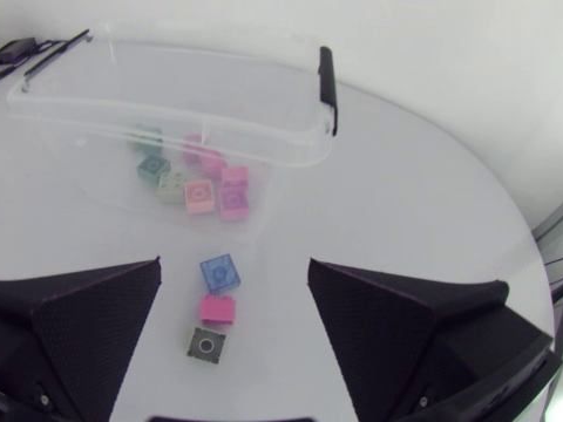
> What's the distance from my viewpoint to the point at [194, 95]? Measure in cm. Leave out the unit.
30.2
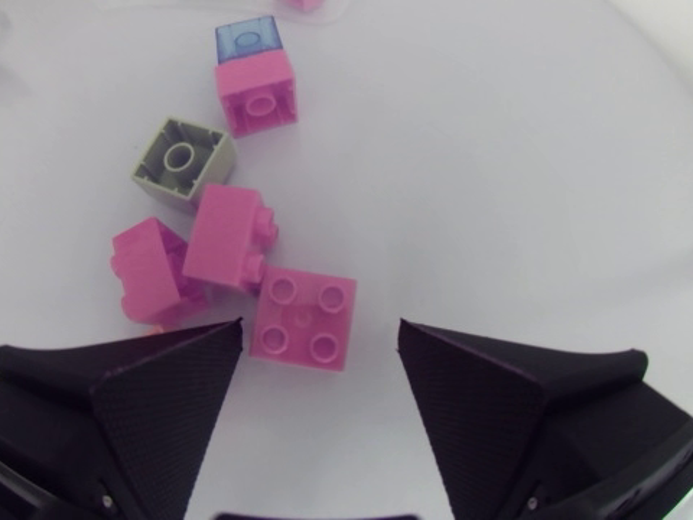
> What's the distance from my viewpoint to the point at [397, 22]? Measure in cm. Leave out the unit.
16.8
